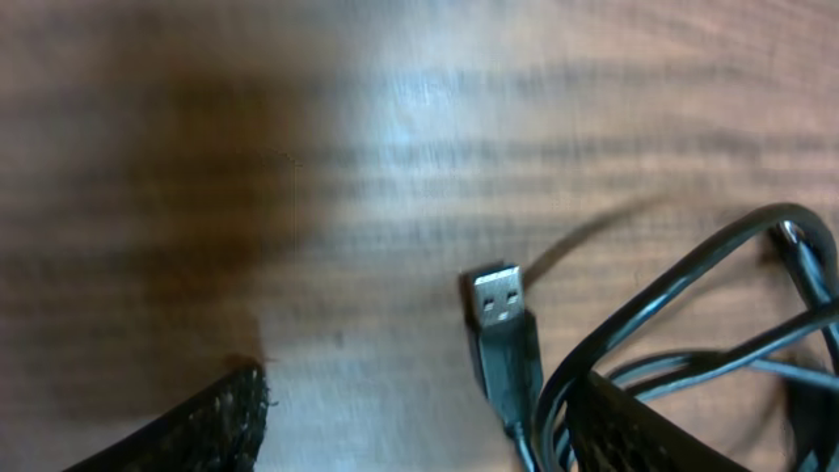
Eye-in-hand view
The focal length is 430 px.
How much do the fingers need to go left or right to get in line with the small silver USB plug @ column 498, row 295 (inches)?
0.8 in right
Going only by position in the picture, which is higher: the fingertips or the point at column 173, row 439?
the fingertips
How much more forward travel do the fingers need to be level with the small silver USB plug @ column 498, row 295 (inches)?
0.8 in
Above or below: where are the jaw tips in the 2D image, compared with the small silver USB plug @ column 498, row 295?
below
